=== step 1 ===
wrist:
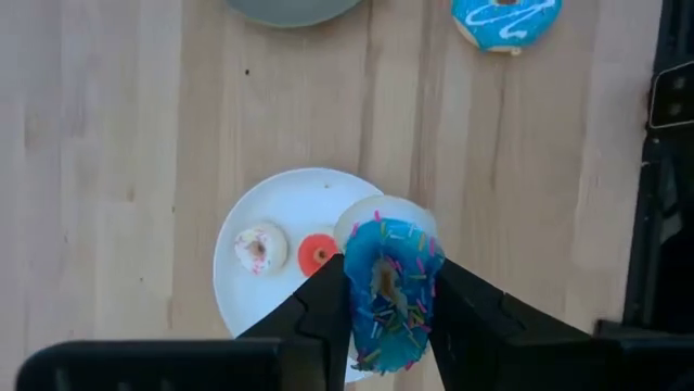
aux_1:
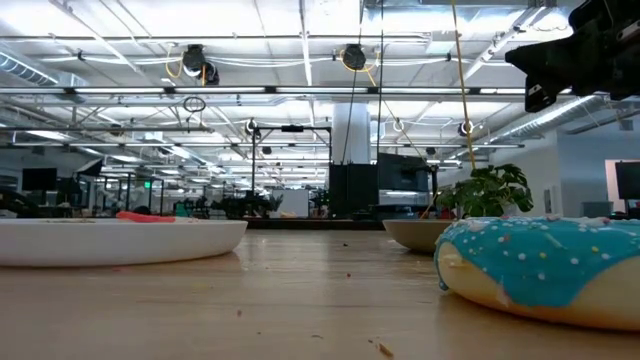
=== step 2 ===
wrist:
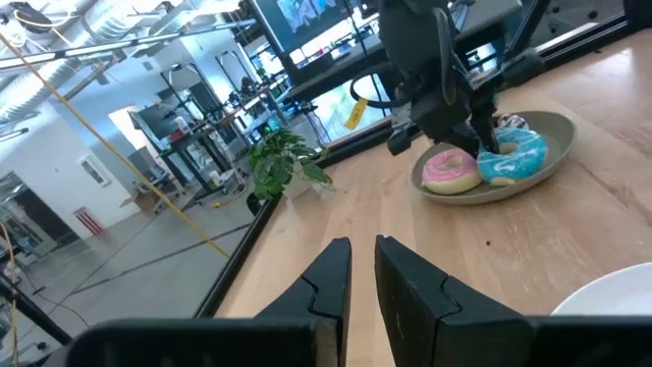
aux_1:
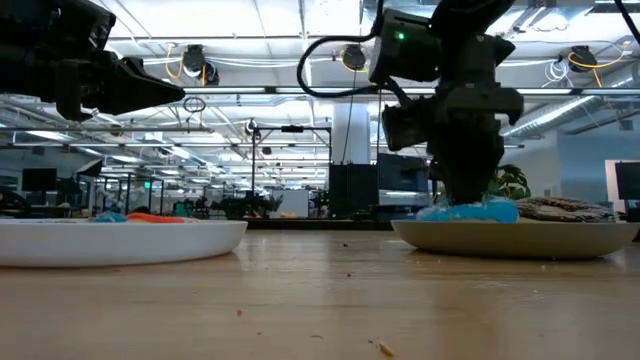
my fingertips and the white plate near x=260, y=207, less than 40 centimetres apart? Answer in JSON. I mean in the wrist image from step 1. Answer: {"answer": true}
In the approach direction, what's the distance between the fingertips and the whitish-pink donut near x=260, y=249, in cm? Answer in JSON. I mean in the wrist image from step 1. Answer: {"answer_cm": 19.3}
